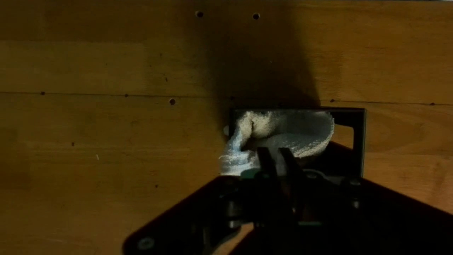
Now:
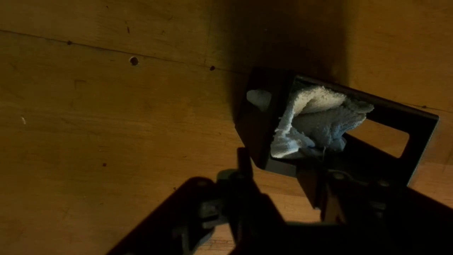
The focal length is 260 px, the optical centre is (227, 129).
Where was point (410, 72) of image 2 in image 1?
[407, 75]
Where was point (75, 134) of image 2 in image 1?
[133, 163]
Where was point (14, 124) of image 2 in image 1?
[91, 160]
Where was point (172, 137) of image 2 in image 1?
[207, 158]
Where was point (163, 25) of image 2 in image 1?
[191, 72]
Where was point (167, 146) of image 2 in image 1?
[203, 165]
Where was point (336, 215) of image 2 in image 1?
on the gripper
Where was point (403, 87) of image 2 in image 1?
[404, 89]
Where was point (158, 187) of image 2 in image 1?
hidden
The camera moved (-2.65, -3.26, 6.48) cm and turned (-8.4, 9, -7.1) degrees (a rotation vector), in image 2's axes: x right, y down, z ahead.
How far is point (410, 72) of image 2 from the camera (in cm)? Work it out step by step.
Same point in image 1: (407, 75)
Lens distortion: small
Corrected for the turn = (407, 75) rotated by (8.4, -9, 7.1) degrees = (364, 60)
Disparity in x = 364 - 410 = -46 px
Pixels from centre = 364 - 227 = 137 px
Depth = (focal length * move right - pixels from centre * move ahead) / disparity = (260 * (-2.65) - 137 * 6.48) / (-46) = (-689 - 887.76) / (-46) = -1576.76 / (-46) = 34.3 cm
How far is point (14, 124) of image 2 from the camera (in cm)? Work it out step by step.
Same point in image 1: (91, 160)
Lens distortion: small
Corrected for the turn = (91, 160) rotated by (8.4, -9, 7.1) degrees = (34, 102)
Disparity in y = 102 - 124 = -22 px
Pixels from centre = 102 - 129 = -27 px
Depth = (focal length * move down - pixels from centre * move ahead) / disparity = (260 * (-3.26) - (-27) * 6.48) / (-22) = (-847.6 - (-174.96)) / (-22) = -672.64 / (-22) = 30.6 cm
